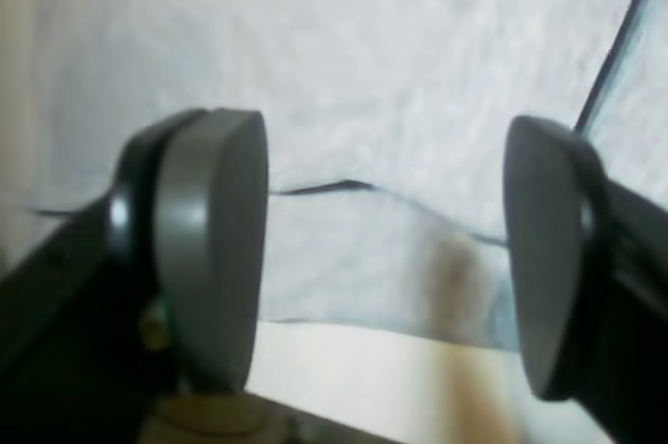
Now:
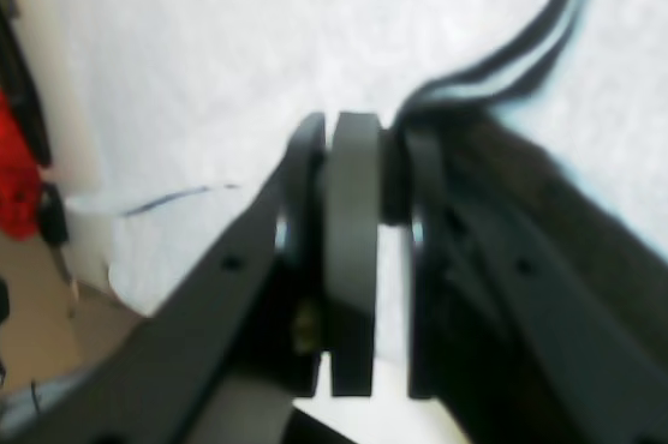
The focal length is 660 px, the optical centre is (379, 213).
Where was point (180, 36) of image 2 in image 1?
[216, 66]
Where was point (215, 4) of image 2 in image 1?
[271, 48]
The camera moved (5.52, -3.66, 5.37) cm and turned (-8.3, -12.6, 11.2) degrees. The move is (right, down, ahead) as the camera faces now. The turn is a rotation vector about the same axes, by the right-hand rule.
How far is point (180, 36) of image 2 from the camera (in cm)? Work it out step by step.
In image 1: (216, 66)
Lens distortion: small
With the camera's turn undone = (216, 66) rotated by (8.3, 12.6, -11.2) degrees = (326, -10)
Shift in x = 326 - 180 = 146 px
Pixels from centre = 326 - 379 = -53 px
Depth = (focal length * move right - pixels from centre * move ahead) / shift = (660 * 5.52 - (-53) * 5.37) / 146 = (3643.2 - (-284.61)) / 146 = 3927.81 / 146 = 26.9 cm
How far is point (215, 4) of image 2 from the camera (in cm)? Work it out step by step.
In image 1: (271, 48)
Lens distortion: small
With the camera's turn undone = (271, 48) rotated by (8.3, 12.6, -11.2) degrees = (375, -43)
Shift in x = 375 - 215 = 160 px
Pixels from centre = 375 - 379 = -4 px
Depth = (focal length * move right - pixels from centre * move ahead) / shift = (660 * 5.52 - (-4) * 5.37) / 160 = (3643.2 - (-21.48)) / 160 = 3664.68 / 160 = 22.9 cm
